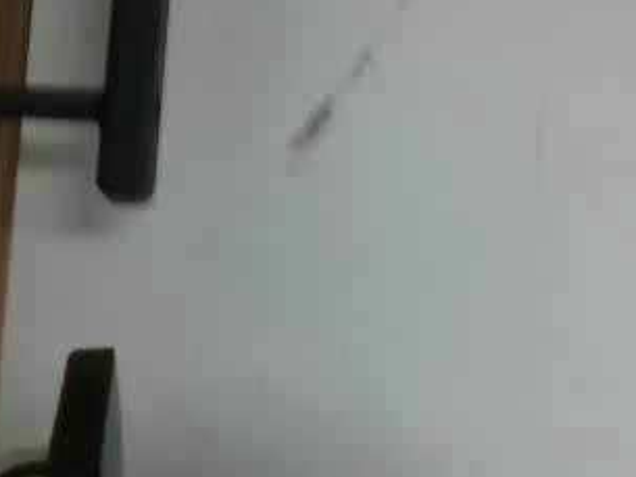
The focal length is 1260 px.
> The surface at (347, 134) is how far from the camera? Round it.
16 in
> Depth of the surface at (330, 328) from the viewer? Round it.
15 in
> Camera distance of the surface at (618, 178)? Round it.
15 in
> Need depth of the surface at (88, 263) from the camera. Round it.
16 in
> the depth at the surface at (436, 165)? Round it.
16 in
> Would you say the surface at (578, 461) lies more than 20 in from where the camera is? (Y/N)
N
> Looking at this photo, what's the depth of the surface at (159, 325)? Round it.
15 in
